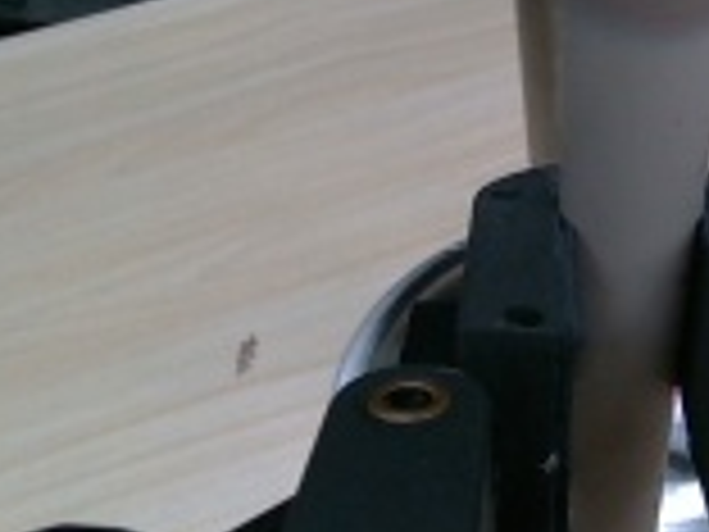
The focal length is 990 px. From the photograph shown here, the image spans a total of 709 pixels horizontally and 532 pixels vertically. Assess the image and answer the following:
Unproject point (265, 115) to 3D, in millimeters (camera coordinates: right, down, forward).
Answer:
(-33, -61, 411)

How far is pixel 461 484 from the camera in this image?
2.57 inches

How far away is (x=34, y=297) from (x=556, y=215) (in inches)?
11.82

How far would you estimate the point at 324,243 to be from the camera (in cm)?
35.9

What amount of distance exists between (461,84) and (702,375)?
12.86 inches

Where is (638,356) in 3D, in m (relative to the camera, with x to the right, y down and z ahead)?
(0.029, 0.009, 0.096)

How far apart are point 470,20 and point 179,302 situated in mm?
180

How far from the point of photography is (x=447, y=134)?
38.7 centimetres

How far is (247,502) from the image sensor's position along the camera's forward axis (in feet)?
0.976

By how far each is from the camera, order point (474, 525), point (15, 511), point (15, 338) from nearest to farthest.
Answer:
1. point (474, 525)
2. point (15, 511)
3. point (15, 338)

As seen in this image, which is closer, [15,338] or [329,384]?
[329,384]

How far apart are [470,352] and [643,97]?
0.085 ft

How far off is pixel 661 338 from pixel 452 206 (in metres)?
0.267

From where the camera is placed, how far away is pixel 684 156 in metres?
0.085

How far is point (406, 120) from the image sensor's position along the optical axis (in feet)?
1.295

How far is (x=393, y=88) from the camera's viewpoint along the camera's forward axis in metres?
0.410

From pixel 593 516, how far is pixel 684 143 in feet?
0.147

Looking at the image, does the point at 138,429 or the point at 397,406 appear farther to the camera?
the point at 138,429

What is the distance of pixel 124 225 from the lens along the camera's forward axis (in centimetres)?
38.3

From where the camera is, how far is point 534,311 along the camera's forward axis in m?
0.080

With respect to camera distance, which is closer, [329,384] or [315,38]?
[329,384]

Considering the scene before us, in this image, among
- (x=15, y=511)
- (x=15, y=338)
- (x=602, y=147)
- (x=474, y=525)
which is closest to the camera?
(x=474, y=525)

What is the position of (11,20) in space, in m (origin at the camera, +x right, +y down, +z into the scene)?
(-0.513, -0.379, 1.646)
